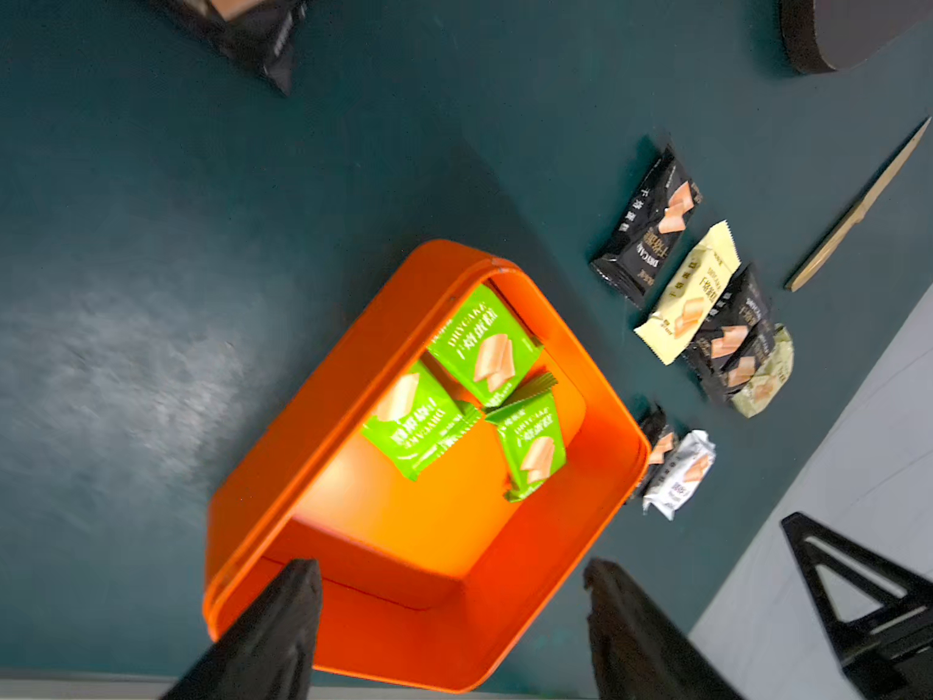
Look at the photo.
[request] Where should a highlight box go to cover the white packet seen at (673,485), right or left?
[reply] right
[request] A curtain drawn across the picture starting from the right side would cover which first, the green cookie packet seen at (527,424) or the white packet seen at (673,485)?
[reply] the white packet
